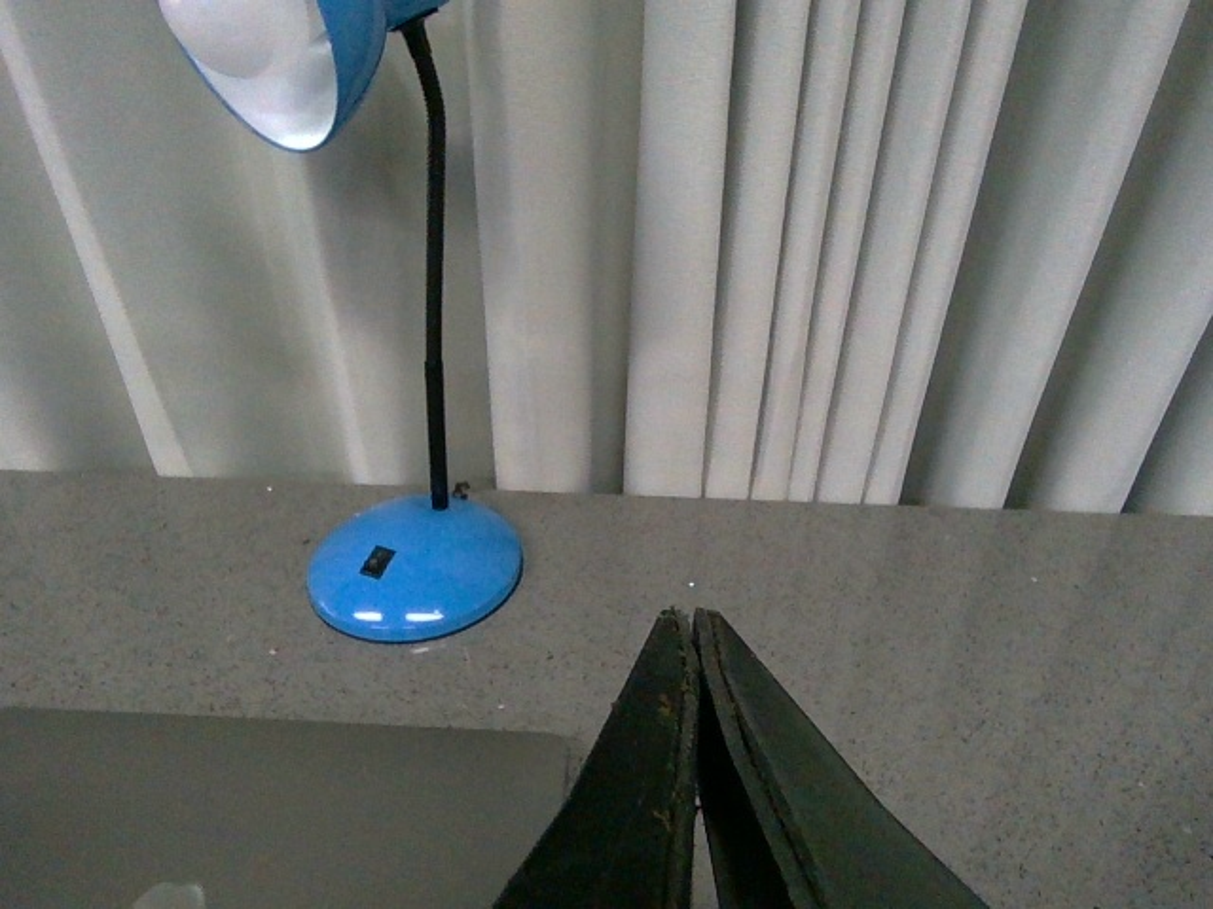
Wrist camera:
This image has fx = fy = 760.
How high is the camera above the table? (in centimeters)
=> It's 32.3 centimeters up.
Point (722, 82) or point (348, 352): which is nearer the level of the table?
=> It's point (348, 352).
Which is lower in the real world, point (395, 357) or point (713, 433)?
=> Point (713, 433) is lower.
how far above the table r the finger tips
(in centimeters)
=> The drop is 25.3 centimeters.
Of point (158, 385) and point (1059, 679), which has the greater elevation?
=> Point (158, 385) is higher.
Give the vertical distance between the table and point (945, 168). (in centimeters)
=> It's 25.6 centimeters up.
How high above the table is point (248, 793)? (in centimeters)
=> Its height is 0.0 centimeters.
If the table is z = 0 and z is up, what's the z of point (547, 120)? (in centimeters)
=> Its height is 27.5 centimeters.
